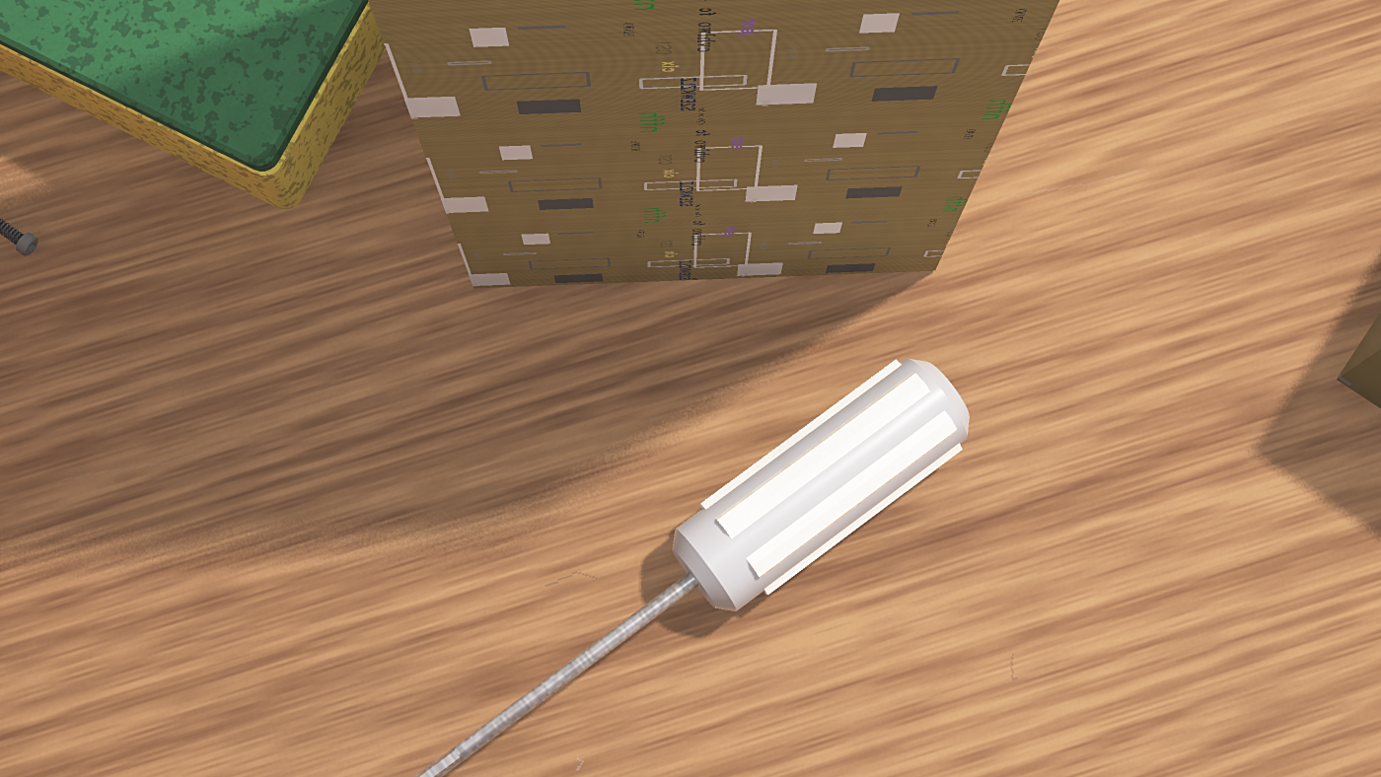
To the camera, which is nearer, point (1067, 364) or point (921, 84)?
point (921, 84)

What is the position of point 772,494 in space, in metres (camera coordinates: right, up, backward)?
(0.016, -0.021, -0.450)

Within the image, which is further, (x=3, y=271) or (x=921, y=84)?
(x=3, y=271)

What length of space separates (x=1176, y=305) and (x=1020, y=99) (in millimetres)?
56

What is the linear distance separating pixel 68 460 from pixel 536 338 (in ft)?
0.329

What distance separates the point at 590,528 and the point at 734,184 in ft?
0.306

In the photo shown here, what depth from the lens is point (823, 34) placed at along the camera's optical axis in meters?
0.335

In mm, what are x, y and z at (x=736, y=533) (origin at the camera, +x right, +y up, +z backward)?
(9, -29, -449)

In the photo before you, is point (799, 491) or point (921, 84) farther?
point (799, 491)

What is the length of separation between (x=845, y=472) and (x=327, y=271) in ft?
0.390

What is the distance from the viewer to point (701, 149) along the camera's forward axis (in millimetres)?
389

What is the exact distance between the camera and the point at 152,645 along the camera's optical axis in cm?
46.6

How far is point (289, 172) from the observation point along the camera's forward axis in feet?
1.525

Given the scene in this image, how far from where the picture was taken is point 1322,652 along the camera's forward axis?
1.532 feet

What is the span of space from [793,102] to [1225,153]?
0.156 meters

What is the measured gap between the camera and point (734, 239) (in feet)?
1.473

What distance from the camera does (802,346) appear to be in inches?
18.85

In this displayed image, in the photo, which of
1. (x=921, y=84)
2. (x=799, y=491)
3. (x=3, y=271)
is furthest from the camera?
(x=3, y=271)

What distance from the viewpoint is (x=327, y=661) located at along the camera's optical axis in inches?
18.32

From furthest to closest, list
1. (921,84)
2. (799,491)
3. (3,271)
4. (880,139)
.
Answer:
(3,271) → (799,491) → (880,139) → (921,84)

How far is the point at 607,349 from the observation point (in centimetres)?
47.8

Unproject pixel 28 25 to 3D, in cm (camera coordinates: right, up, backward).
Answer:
(-13.2, 7.3, -45.5)

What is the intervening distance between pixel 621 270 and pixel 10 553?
0.139 metres
